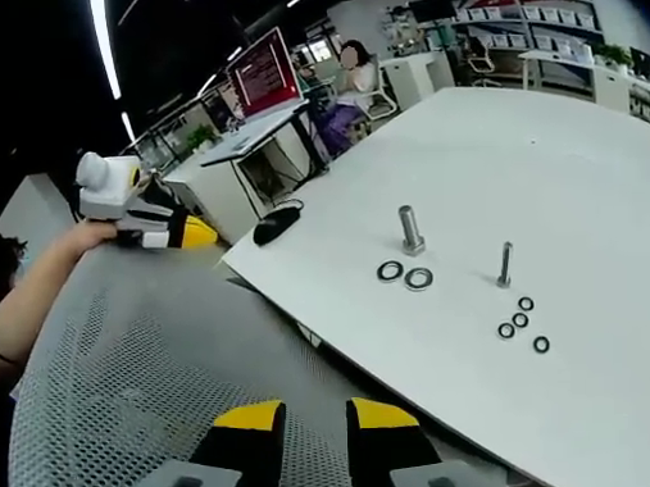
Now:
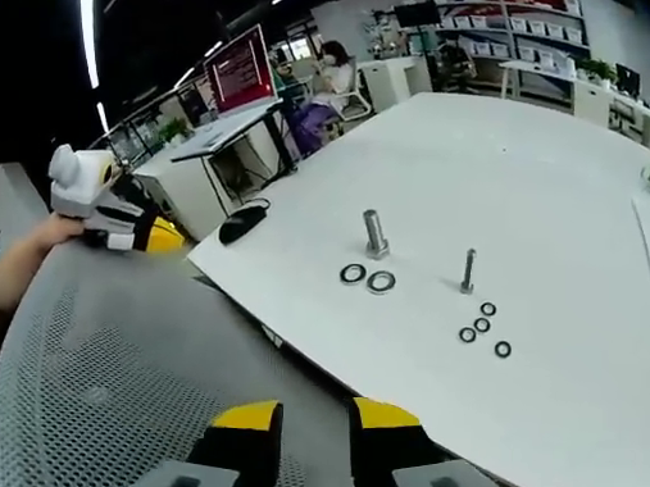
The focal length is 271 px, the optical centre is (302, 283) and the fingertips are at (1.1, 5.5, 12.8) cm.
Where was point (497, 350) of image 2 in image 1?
[536, 345]
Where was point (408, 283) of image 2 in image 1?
[445, 279]
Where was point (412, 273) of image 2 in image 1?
[448, 269]
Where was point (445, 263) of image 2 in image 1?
[481, 258]
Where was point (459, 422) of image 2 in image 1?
[496, 420]
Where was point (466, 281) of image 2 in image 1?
[503, 275]
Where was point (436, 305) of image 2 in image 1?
[473, 301]
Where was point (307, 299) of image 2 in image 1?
[344, 298]
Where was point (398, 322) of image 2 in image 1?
[435, 319]
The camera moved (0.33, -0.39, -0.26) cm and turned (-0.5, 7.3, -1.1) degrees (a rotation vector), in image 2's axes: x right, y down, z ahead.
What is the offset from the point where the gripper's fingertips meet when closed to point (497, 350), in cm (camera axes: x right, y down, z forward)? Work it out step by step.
Match in image 1: (536, 345)
Lens distortion: too large to triangulate
Depth ~ 21.8 cm
Right of the camera ~ 19.9 cm
Down from the camera ~ 6.8 cm
Offset = (right, down, depth) - fingertips = (19.9, 6.8, 21.8) - (1.1, 5.5, 12.8) = (18.8, 1.3, 9.0) cm
Would closing now pinch that exact spot? no
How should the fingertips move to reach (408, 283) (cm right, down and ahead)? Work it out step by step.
Match in image 1: (445, 279)
Lens distortion: too large to triangulate
Depth ~ 31.6 cm
Right of the camera ~ 13.0 cm
Down from the camera ~ 0.0 cm
Offset = (right, down, depth) - fingertips = (13.0, 0.0, 31.6) - (1.1, 5.5, 12.8) = (11.9, -5.5, 18.8) cm
Would closing now pinch that exact spot? no
